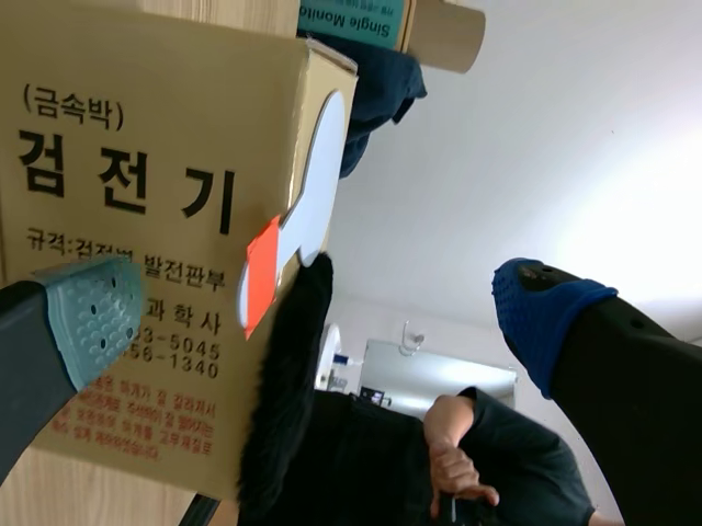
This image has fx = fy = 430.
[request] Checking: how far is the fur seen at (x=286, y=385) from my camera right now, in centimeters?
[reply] 15.1 centimeters
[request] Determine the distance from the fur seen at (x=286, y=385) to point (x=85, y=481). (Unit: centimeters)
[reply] 17.4 centimeters
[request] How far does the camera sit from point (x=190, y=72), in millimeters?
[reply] 121 millimeters
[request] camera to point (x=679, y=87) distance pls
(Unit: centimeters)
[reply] 100.8 centimeters
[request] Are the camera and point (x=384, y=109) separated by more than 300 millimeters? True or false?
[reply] true
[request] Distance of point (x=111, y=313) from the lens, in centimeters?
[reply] 9.4 centimeters
